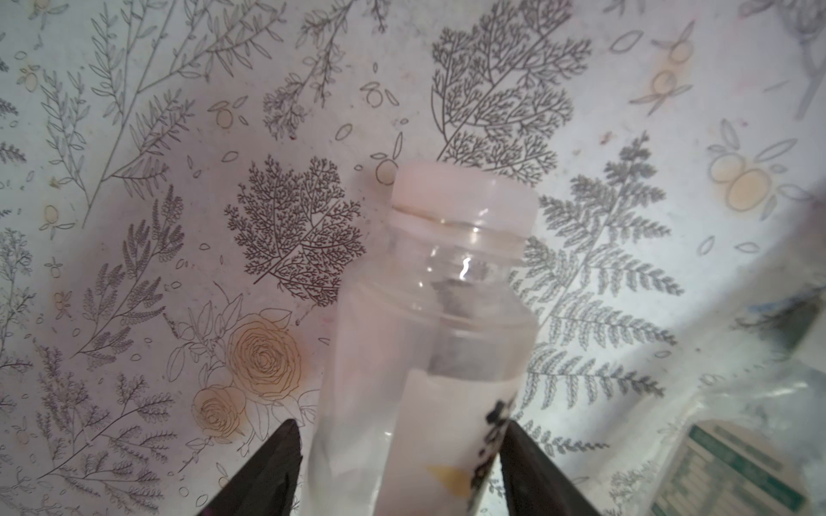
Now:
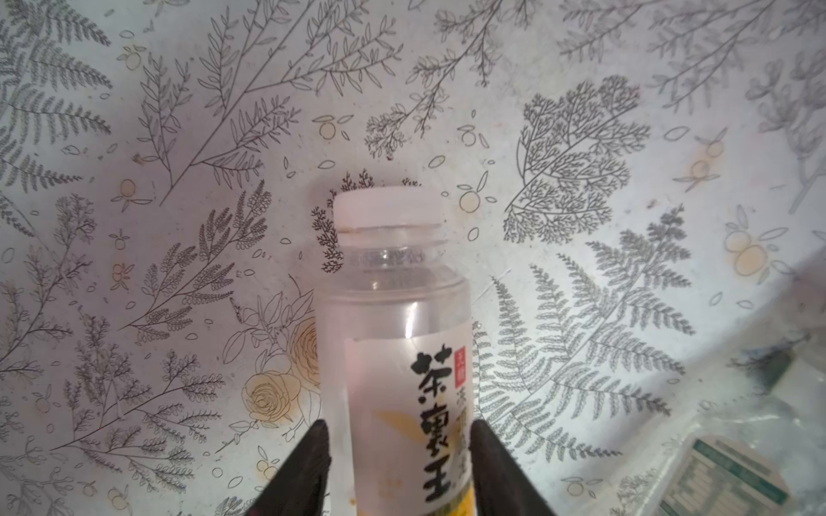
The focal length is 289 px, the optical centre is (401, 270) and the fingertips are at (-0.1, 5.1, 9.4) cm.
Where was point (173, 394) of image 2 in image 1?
[129, 416]
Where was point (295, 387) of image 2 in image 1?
[241, 399]
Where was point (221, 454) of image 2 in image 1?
[184, 473]
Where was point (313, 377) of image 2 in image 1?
[257, 387]
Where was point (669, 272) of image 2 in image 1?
[640, 220]
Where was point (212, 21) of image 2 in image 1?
[93, 22]
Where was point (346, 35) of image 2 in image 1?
[225, 6]
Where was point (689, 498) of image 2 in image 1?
[683, 500]
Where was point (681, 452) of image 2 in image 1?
[679, 440]
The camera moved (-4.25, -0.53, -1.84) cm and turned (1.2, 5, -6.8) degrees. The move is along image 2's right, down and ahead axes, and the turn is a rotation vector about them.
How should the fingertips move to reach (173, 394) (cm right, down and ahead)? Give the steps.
In image 1: (129, 416)
Lens distortion: small
With the camera's turn undone = (129, 416) rotated by (-1.2, -5, 6.8) degrees = (56, 400)
Shift in x = 56 - 173 = -117 px
Pixels from centre = 56 - 401 = -345 px
Depth = (focal length · move right - pixels from centre · move ahead) / shift = (289 · (-4.25) - (-345) · (-1.84)) / (-117) = (-1228.25 - 634.8) / (-117) = -1863.05 / (-117) = 15.9 cm
Right of the camera ≈ -12.6 cm
Down from the camera ≈ 6.3 cm
From the fingertips = (right, down, depth) - fingertips = (-12.6, 6.3, 15.9) - (-0.1, 5.1, 9.4) = (-12.5, 1.2, 6.5) cm
Between the fingers? no
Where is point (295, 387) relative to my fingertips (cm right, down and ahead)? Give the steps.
In image 1: (241, 399)
Lens distortion: small
With the camera's turn undone = (241, 399) rotated by (-1.2, -5, 6.8) degrees = (189, 391)
Shift in x = 189 - 295 = -106 px
Pixels from centre = 189 - 401 = -212 px
Depth = (focal length · move right - pixels from centre · move ahead) / shift = (289 · (-4.25) - (-212) · (-1.84)) / (-106) = (-1228.25 - 390.08) / (-106) = -1618.33 / (-106) = 15.3 cm
Right of the camera ≈ -5.6 cm
Down from the camera ≈ 5.7 cm
From the fingertips = (right, down, depth) - fingertips = (-5.6, 5.7, 15.3) - (-0.1, 5.1, 9.4) = (-5.5, 0.6, 5.9) cm
Between the fingers? no
